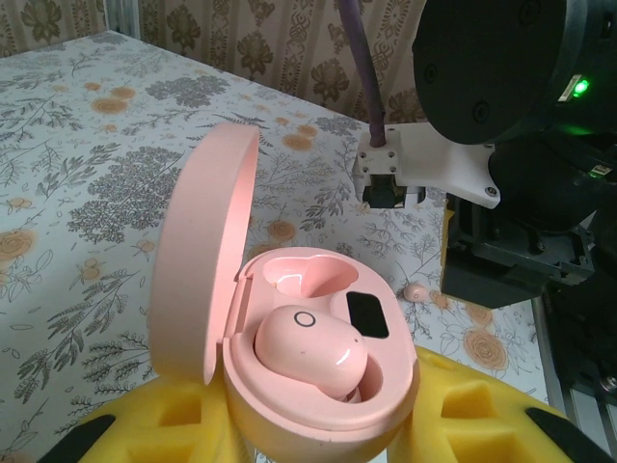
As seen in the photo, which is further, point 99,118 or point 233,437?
point 99,118

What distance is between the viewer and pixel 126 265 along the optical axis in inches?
11.77

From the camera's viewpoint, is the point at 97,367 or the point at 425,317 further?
the point at 425,317

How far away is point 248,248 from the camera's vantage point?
1.122 feet

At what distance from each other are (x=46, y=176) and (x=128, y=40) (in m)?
0.389

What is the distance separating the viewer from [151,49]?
61.7 cm

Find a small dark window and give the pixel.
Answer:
[367,313]

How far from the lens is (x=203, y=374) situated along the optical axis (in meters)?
0.062

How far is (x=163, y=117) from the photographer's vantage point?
0.473 metres

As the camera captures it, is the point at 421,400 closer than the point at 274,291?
Yes

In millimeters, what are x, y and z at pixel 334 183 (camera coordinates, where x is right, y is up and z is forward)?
(27, 58, 450)

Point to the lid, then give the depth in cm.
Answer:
(207,251), 5.4 cm

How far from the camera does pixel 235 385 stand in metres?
0.063

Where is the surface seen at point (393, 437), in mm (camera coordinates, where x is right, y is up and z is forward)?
(14, -35, 64)

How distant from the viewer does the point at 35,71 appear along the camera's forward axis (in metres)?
0.482

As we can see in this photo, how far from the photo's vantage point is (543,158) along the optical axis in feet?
0.556

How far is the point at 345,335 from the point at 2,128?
473 mm

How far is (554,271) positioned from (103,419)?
0.198 metres

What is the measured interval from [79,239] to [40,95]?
257 millimetres
